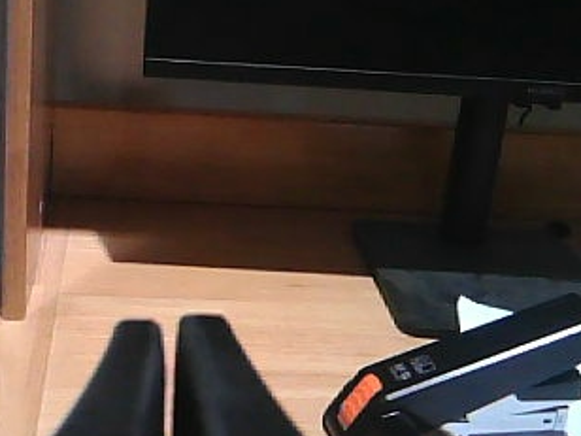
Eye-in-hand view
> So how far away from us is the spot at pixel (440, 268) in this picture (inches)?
Looks like 28.7 in.
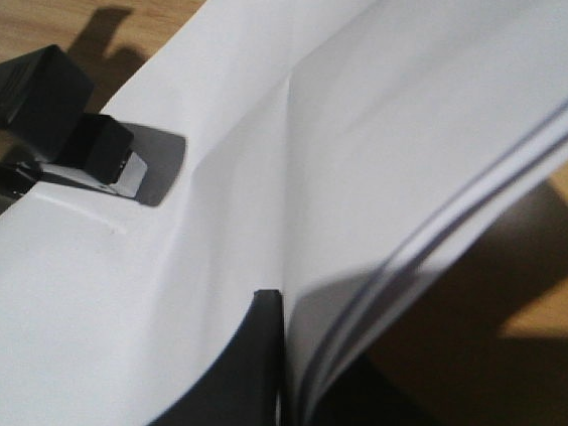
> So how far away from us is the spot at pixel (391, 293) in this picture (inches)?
Looks like 4.1 in.
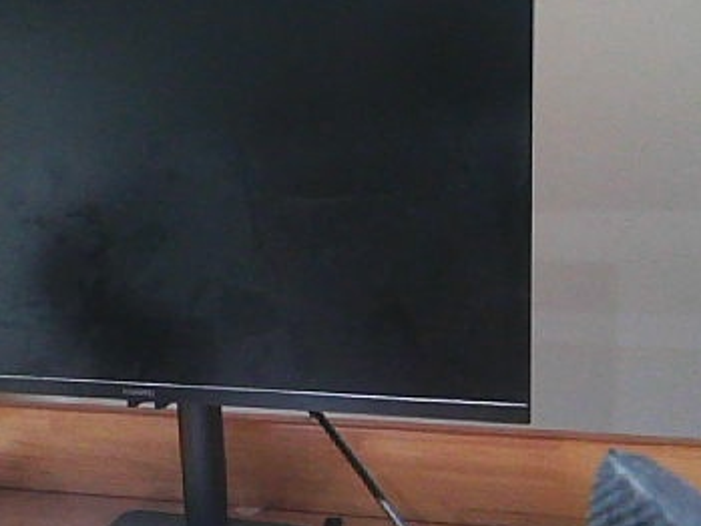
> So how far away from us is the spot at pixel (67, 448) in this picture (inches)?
Looks like 36.2 in.
